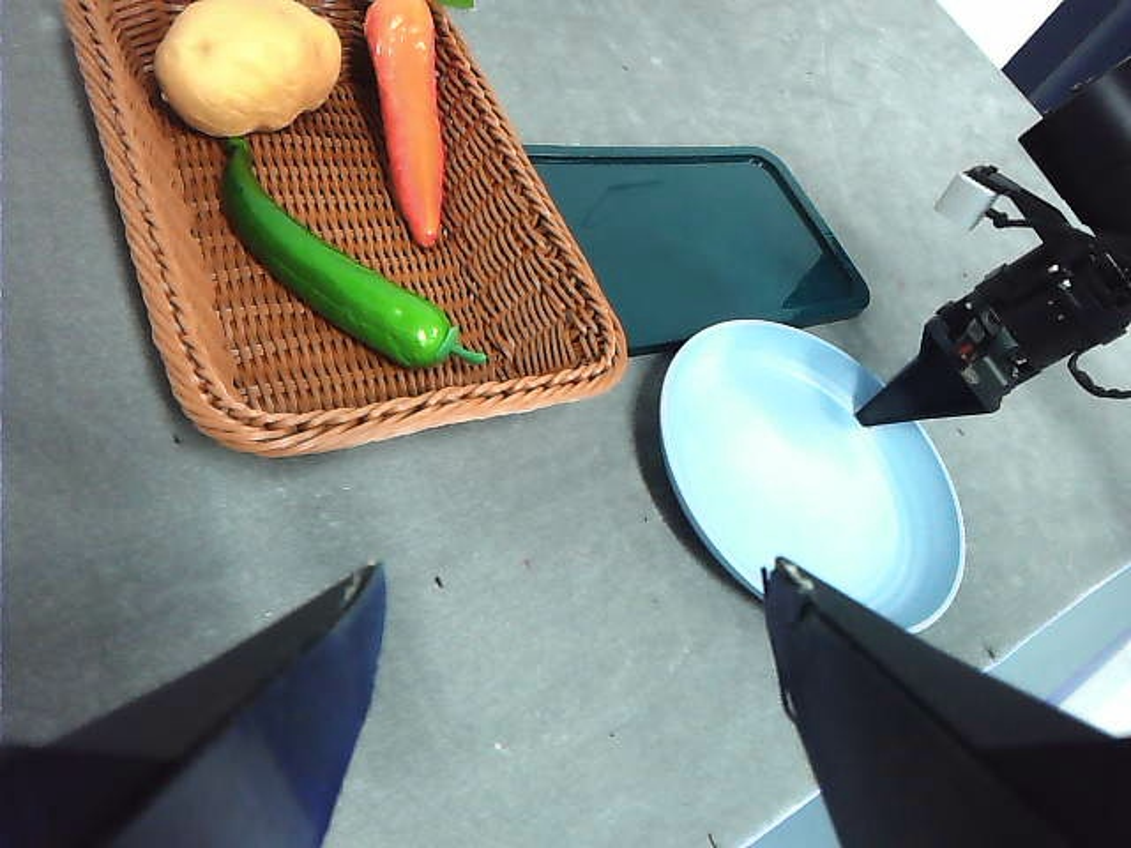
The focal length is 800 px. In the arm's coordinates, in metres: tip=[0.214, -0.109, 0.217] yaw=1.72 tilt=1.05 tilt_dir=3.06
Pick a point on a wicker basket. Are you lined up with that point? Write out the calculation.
Wicker basket: at (561, 297)
Spot straight below the gripper: (373, 823)
Offset right in the image ≈ 0.050 m
Offset up in the image ≈ 0.230 m
Image right, in the arm's axes = (cos(yaw), sin(yaw)) = (cos(1.72), sin(1.72)) = (-0.149, 0.989)
Image up, in the arm's axes = (-sin(yaw), cos(yaw)) = (-0.989, -0.149)
Move = offset right × image right + offset up × image up = 0.050 × (-0.149, 0.989) + 0.230 × (-0.989, -0.149) = (-0.235, 0.015) m
New position = tip + move = (0.214, -0.109) + (-0.235, 0.015) = (-0.021, -0.094) m
Distance to move = √((-0.235)² + 0.015²) = 0.235 m
Lined up (within 0.02 m)? 0.235 ≥ 0.02, so no
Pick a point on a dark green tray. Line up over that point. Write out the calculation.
Dark green tray: at (707, 230)
Spot straight below the gripper: (373, 823)
Offset right in the image ≈ 0.168 m
Offset up in the image ≈ 0.373 m
Image right, in the arm's axes = (cos(yaw), sin(yaw)) = (cos(1.72), sin(1.72)) = (-0.149, 0.989)
Image up, in the arm's axes = (-sin(yaw), cos(yaw)) = (-0.989, -0.149)
Move = offset right × image right + offset up × image up = 0.168 × (-0.149, 0.989) + 0.373 × (-0.989, -0.149) = (-0.394, 0.111) m
New position = tip + move = (0.214, -0.109) + (-0.394, 0.111) = (-0.180, 0.002) m
Distance to move = √((-0.394)² + 0.111²) = 0.409 m
Lined up already (within 0.02 m)? 0.409 ≥ 0.02, so no
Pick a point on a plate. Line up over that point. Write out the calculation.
Plate: at (813, 469)
Spot straight below the gripper: (373, 823)
Offset right in the image ≈ 0.222 m
Offset up in the image ≈ 0.198 m
Image right, in the arm's axes = (cos(yaw), sin(yaw)) = (cos(1.72), sin(1.72)) = (-0.149, 0.989)
Image up, in the arm's axes = (-sin(yaw), cos(yaw)) = (-0.989, -0.149)
Move = offset right × image right + offset up × image up = 0.222 × (-0.149, 0.989) + 0.198 × (-0.989, -0.149) = (-0.229, 0.190) m
New position = tip + move = (0.214, -0.109) + (-0.229, 0.190) = (-0.015, 0.081) m
Distance to move = √((-0.229)² + 0.190²) = 0.298 m
Lined up already (within 0.02 m)? 0.298 ≥ 0.02, so no
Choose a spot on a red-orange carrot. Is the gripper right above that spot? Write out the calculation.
Red-orange carrot: at (410, 115)
Spot straight below the gripper: (373, 823)
Offset right in the image ≈ -0.037 m, ignoring height (the point only appears right of the landing spot because of the viewpoint)
Offset up in the image ≈ 0.330 m
Image right, in the arm's axes = (cos(yaw), sin(yaw)) = (cos(1.72), sin(1.72)) = (-0.149, 0.989)
Image up, in the arm's axes = (-sin(yaw), cos(yaw)) = (-0.989, -0.149)
Move = offset right × image right + offset up × image up = -0.037 × (-0.149, 0.989) + 0.330 × (-0.989, -0.149) = (-0.321, -0.086) m
New position = tip + move = (0.214, -0.109) + (-0.321, -0.086) = (-0.107, -0.195) m
Distance to move = √((-0.321)² + (-0.086)²) = 0.332 m
Lined up (within 0.02 m)? 0.332 ≥ 0.02, so no
